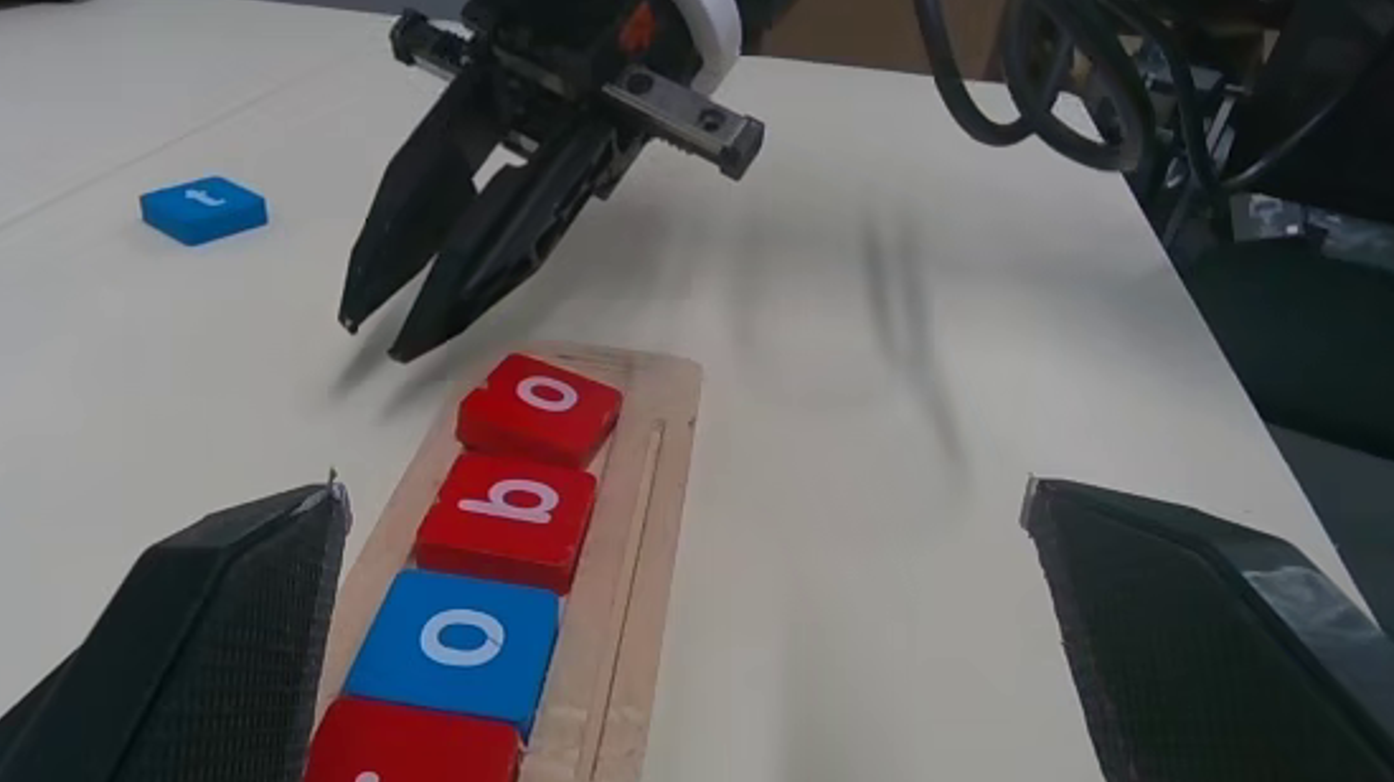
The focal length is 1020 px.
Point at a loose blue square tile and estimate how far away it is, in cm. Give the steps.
Location: (204, 209)
Edges: (148, 224), (262, 197)
Apparent span = sqrt((262 - 148)^2 + (224 - 197)^2) = 117 px
Physical span: about 3.8 cm
Depth = focal length * physical span / apparent span = 1020 * 3.8 / 117 = 33.1 cm
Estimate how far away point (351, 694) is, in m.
0.16
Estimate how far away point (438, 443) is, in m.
0.23
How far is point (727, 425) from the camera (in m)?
0.25
